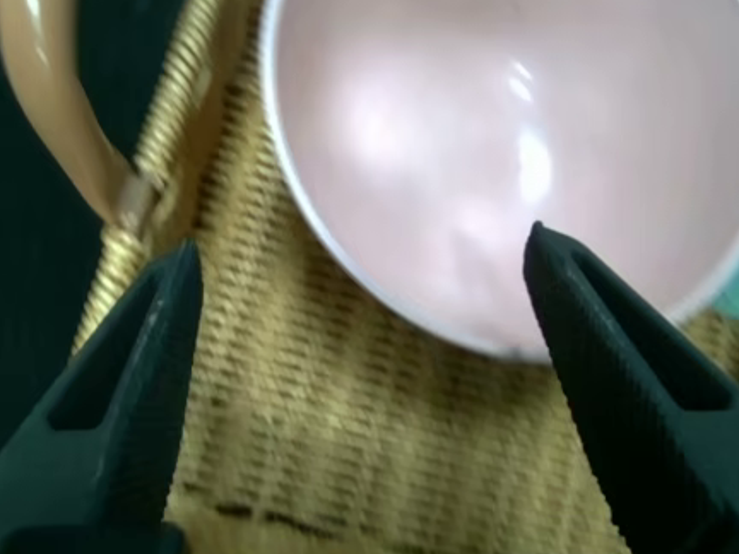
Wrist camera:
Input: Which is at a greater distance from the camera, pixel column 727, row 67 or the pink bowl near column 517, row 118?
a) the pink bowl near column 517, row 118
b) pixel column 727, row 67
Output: a)
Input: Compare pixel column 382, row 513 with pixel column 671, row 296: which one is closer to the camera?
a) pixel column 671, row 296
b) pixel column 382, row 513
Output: a)
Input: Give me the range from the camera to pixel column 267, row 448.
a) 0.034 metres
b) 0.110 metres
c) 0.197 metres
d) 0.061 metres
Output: c)
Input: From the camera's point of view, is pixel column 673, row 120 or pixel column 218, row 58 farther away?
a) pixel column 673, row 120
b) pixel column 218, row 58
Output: a)
